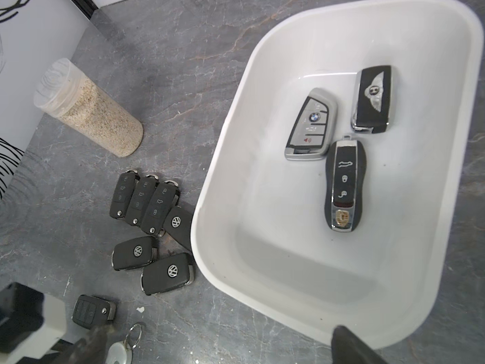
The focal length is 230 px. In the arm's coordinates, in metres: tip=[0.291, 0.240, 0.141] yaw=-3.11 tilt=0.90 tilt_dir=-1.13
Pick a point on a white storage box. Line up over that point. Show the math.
White storage box: at (289, 280)
Where the gripper would land: (267, 314)
Gap right in the picture: about 0.005 m
Gap up in the picture: about 0.022 m
Picture right, in the arm's axes = (cos(yaw), sin(yaw)) = (cos(-3.11), sin(-3.11)) = (-1.000, -0.032)
Picture up, in the arm's axes = (-sin(yaw), cos(yaw)) = (0.032, -1.000)
Move = gap right * picture right + gap up * picture up = 0.005 * (-1.000, -0.032) + 0.022 * (0.032, -1.000) = (-0.004, -0.022) m
New position = tip + move = (0.291, 0.240) + (-0.004, -0.022) = (0.287, 0.218) m
Distance to move = sqrt((-0.004)^2 + (-0.022)^2) = 0.022 m
Lined up to begin with (within 0.02 m)? 0.022 >= 0.02, so no
